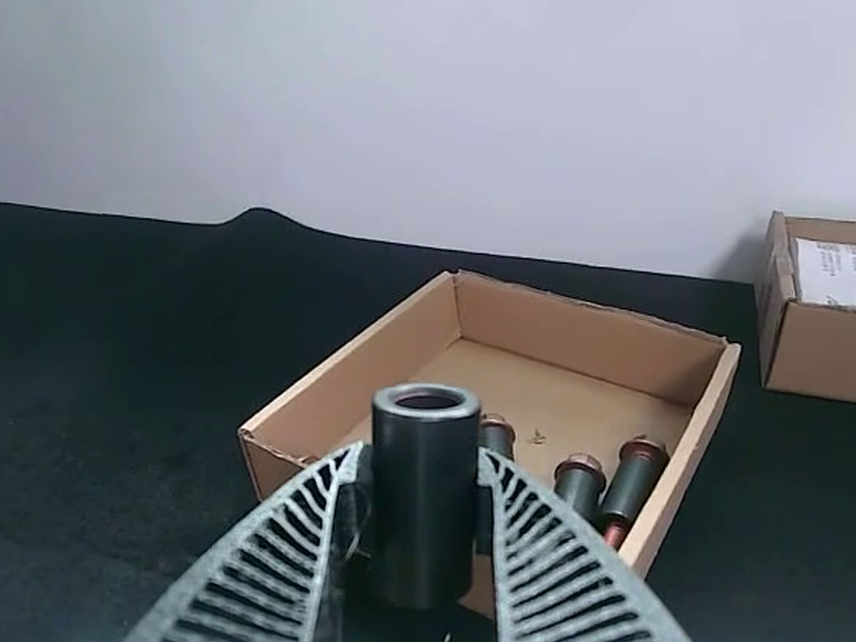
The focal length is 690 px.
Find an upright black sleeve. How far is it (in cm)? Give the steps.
Position in the image: (424, 494)
Edges: (375, 495), (477, 496)
Span in pixels = sqrt((477 - 375)^2 + (496 - 495)^2) = 102 px
True span: about 1.8 cm
Distance = focal length * true span / span in pixels = 690 * 1.8 / 102 = 12.2 cm
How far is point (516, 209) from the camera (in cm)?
46.0
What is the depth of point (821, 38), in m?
0.36
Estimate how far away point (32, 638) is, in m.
0.25
